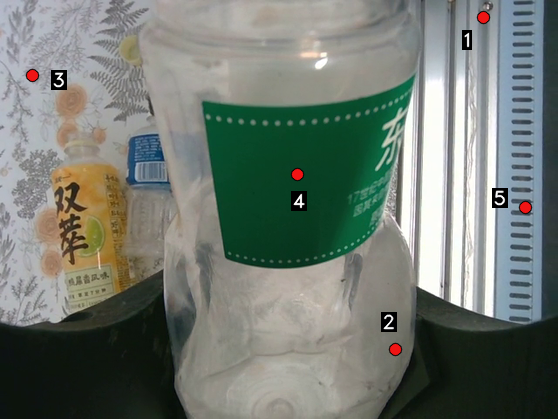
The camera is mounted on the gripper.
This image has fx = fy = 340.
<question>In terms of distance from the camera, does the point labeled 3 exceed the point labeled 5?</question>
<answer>yes</answer>
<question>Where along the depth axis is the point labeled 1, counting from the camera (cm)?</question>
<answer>~34.1 cm</answer>
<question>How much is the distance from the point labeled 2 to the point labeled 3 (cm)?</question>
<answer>~50.0 cm</answer>
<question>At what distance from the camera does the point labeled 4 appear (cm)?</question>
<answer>~6.5 cm</answer>
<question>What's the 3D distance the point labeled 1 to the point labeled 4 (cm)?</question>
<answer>~39.3 cm</answer>
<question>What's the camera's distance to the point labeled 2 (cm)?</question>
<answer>~7.7 cm</answer>
